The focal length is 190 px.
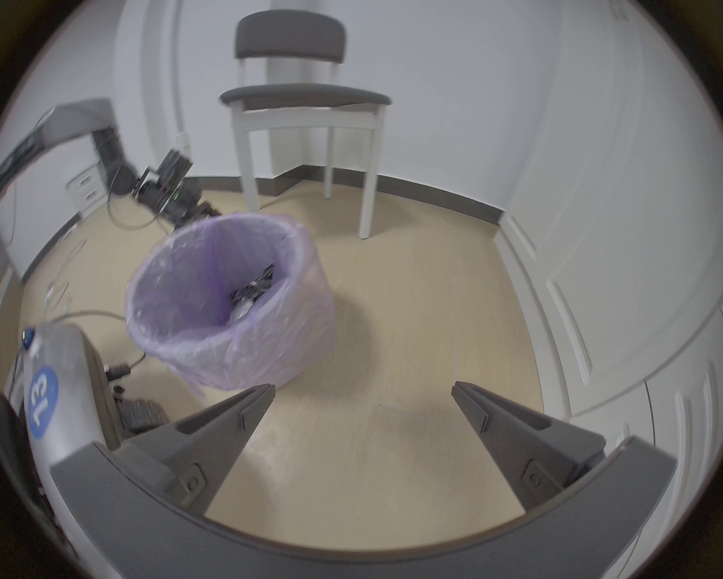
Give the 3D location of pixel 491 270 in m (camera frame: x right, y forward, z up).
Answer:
(0.478, 0.633, 0.072)

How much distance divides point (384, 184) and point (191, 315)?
100.7 cm

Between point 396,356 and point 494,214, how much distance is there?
3.267 feet

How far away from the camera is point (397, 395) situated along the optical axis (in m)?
0.336

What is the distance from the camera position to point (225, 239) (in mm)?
267

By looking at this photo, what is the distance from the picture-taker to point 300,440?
0.265m

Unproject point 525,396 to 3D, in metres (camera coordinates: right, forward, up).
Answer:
(0.387, 0.335, -0.249)

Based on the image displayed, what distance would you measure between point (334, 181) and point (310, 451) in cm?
115.2

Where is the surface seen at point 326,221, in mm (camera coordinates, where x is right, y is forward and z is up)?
(-135, 720, 263)

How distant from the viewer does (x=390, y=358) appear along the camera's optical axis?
15.22 inches

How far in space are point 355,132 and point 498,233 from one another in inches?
33.04

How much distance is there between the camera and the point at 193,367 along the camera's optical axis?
12.7cm

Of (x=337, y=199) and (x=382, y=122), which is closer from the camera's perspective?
(x=382, y=122)

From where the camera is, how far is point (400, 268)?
1.890ft

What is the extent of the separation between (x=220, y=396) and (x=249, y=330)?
27.8 cm

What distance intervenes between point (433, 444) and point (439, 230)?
2.455 feet

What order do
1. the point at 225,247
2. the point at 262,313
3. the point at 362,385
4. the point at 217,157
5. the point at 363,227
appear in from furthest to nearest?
the point at 217,157 > the point at 363,227 > the point at 362,385 > the point at 225,247 > the point at 262,313

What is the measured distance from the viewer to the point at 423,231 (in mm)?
748

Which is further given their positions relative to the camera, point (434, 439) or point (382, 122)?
point (382, 122)

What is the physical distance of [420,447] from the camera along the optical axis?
0.274 m

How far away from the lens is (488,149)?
689mm

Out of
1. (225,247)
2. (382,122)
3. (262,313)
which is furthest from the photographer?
(382,122)

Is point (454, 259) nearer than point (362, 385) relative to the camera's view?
No
